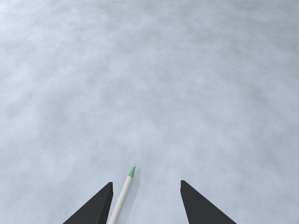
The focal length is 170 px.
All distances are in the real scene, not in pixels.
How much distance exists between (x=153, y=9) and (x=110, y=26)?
11.8cm

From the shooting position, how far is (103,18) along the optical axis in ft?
1.271

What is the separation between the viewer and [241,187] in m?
0.210

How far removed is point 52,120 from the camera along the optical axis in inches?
10.23

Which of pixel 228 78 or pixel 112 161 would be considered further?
pixel 228 78

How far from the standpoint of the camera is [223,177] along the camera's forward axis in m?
0.216

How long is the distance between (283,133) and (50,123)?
0.351 metres

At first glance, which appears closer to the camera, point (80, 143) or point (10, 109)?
point (80, 143)

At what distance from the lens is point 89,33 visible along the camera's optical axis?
1.188 ft

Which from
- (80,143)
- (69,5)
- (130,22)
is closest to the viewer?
(80,143)

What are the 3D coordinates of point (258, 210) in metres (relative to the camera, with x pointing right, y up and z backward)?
(0.130, -0.117, -0.197)

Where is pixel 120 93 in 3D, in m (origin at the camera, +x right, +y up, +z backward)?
(-0.049, 0.032, -0.284)

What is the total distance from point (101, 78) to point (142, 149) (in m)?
0.152

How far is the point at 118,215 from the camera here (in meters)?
0.192

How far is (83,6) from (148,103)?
1.084ft

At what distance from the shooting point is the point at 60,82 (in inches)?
11.68

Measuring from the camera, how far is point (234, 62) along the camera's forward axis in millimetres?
315
